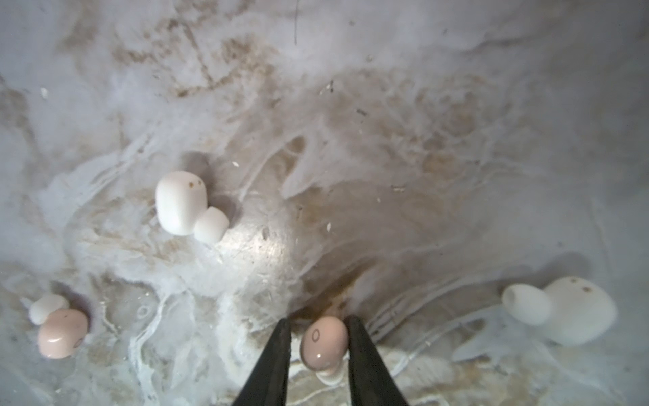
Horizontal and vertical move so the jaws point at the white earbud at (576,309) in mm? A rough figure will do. Right: 81 millimetres, up: 28 millimetres.
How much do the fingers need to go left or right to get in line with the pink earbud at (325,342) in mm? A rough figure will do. Right: 3 millimetres.
